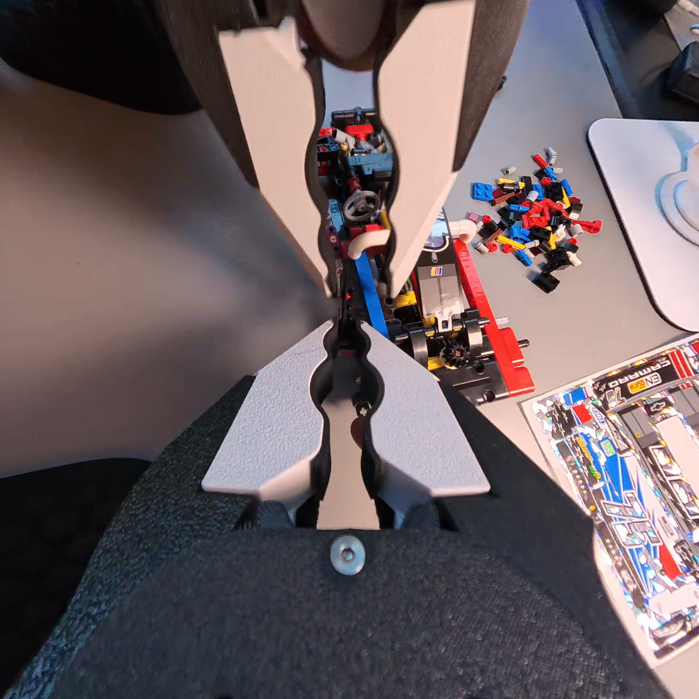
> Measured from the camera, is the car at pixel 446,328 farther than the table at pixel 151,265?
No
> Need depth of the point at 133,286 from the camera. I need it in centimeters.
Approximately 20.3 centimeters.
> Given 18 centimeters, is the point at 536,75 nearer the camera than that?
No
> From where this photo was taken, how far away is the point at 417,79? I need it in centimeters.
Its depth is about 8.5 centimeters.
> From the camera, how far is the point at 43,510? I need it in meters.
Roughly 0.146 meters.
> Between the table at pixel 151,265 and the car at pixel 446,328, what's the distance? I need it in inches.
That's roughly 8.1 inches.
